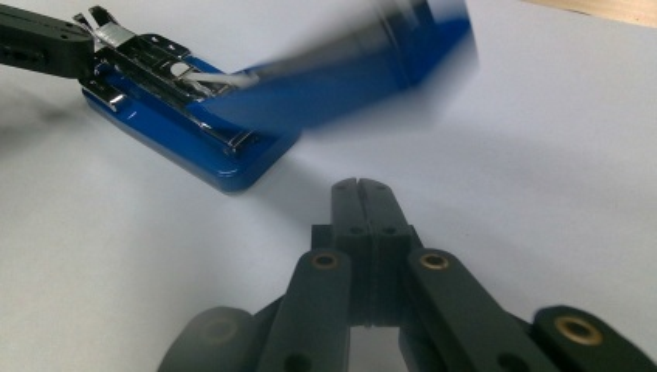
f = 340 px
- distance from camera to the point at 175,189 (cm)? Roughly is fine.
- 15 cm
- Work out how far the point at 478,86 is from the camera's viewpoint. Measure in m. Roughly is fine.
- 0.17 m
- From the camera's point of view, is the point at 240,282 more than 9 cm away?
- yes
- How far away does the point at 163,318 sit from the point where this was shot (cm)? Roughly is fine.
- 12 cm
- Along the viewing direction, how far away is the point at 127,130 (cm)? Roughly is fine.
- 17 cm
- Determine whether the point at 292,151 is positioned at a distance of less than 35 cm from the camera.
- yes
